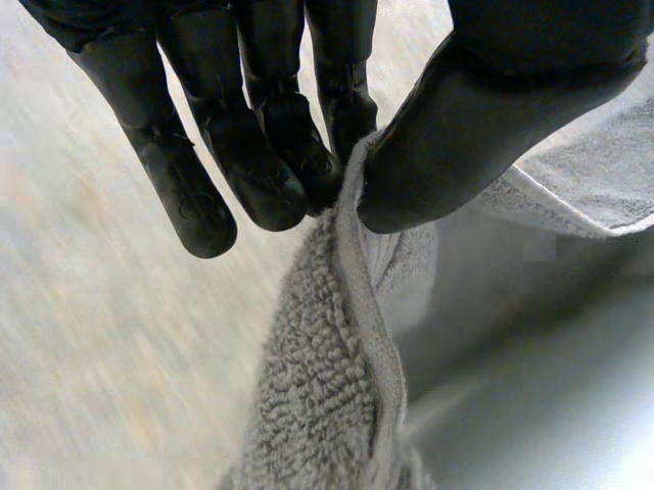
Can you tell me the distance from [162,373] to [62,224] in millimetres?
205

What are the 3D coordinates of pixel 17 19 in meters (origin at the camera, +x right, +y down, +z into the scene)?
(-0.367, -0.271, 0.472)

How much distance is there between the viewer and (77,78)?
48.5 cm

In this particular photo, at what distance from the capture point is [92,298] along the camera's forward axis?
451mm

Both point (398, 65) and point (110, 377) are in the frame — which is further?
point (398, 65)

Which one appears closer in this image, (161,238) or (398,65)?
(161,238)

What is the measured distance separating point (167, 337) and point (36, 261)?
163mm

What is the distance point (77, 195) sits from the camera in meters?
0.463

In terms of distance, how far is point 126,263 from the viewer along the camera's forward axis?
0.470 metres

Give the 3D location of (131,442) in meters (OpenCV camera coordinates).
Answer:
(-0.218, 0.216, 0.441)

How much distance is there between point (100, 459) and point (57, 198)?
294 mm

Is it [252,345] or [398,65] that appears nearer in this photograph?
[252,345]

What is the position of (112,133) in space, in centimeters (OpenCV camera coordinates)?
(-26.4, -14.2, 48.9)

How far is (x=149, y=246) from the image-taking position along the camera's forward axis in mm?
482

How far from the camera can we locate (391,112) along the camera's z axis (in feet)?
2.152

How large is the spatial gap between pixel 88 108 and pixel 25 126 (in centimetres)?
6.9

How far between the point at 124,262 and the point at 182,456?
0.234 meters

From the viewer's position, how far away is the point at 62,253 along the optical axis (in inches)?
17.63

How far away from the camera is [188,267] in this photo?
495mm

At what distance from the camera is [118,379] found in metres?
0.447
